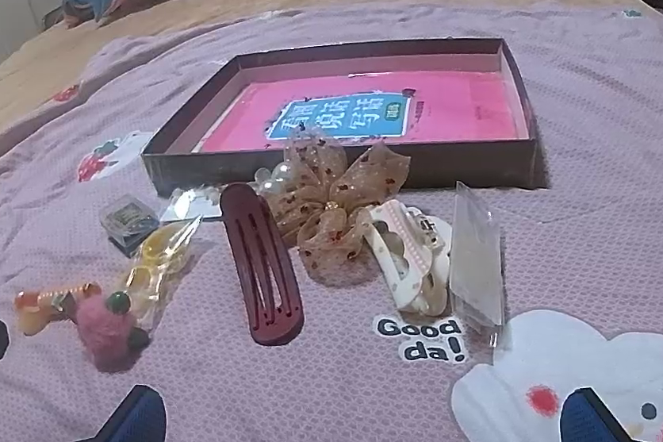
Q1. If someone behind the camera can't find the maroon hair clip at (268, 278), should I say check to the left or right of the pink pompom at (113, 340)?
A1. right

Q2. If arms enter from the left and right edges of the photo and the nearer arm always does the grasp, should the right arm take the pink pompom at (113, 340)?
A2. no

